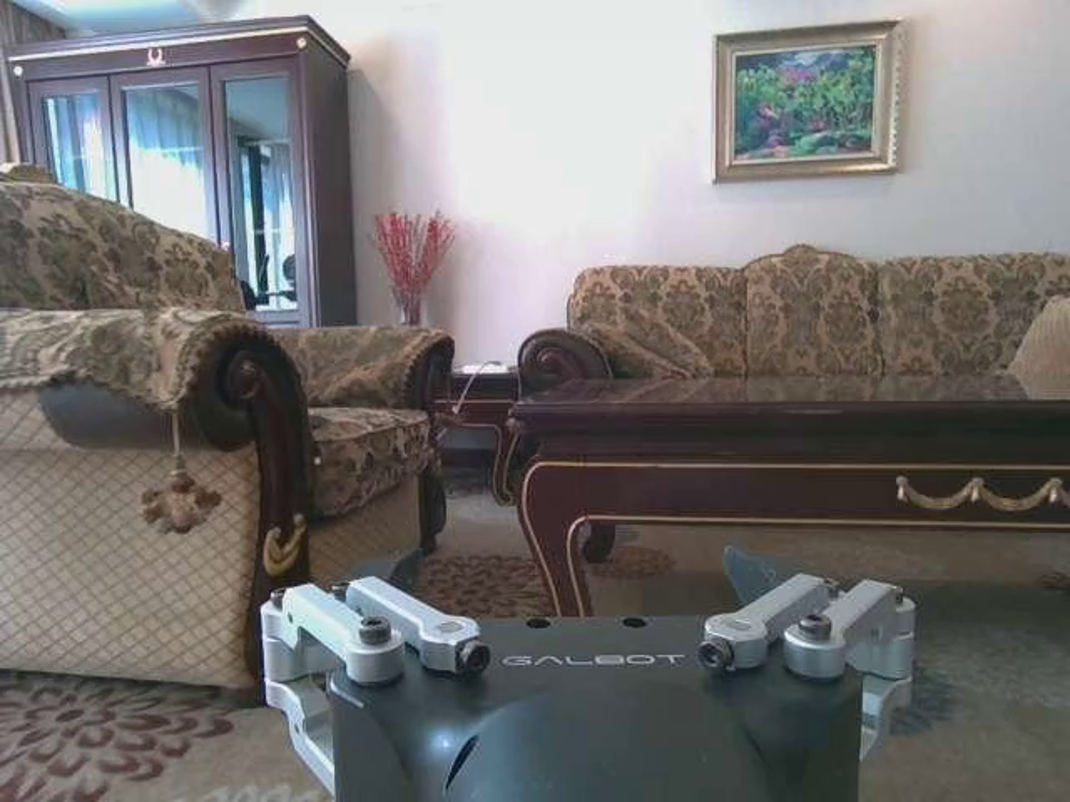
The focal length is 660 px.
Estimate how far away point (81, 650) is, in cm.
109.3
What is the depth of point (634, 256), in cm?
309.1
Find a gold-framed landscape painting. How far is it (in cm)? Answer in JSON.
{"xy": [806, 101], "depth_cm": 289.5}
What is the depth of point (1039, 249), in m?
2.79
